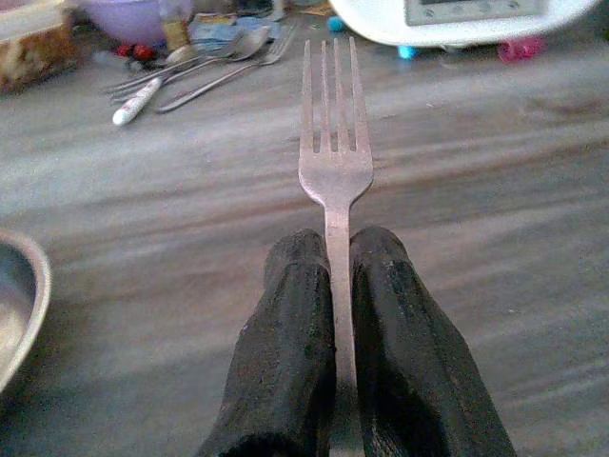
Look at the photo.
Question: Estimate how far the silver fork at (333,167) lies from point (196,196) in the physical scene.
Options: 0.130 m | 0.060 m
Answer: 0.130 m

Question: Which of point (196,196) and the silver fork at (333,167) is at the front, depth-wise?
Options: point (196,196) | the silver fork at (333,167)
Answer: the silver fork at (333,167)

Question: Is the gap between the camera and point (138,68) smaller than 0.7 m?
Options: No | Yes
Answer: Yes

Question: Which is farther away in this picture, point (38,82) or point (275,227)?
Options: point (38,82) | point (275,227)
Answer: point (38,82)

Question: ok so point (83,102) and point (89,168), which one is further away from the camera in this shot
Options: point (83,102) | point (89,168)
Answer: point (83,102)

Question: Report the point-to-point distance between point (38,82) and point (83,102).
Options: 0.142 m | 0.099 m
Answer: 0.099 m

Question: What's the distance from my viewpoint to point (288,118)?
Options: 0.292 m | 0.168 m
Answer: 0.292 m

